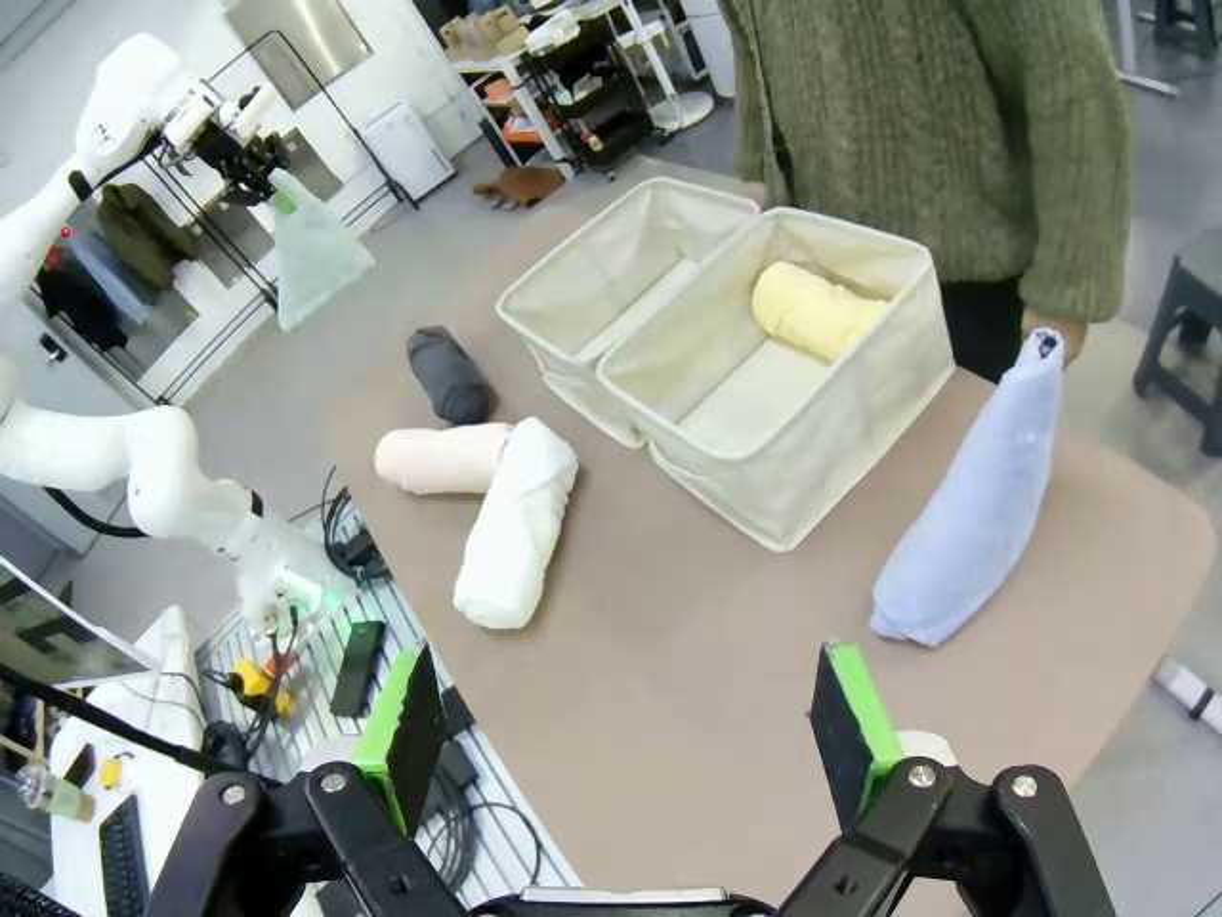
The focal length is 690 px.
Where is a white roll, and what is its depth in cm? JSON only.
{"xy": [510, 543], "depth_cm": 67.3}
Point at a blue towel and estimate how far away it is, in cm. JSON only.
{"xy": [961, 549], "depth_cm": 46.8}
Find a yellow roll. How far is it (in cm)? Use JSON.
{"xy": [804, 310], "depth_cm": 67.9}
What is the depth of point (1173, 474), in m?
1.275
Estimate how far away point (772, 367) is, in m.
0.749
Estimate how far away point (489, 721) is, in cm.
65.0
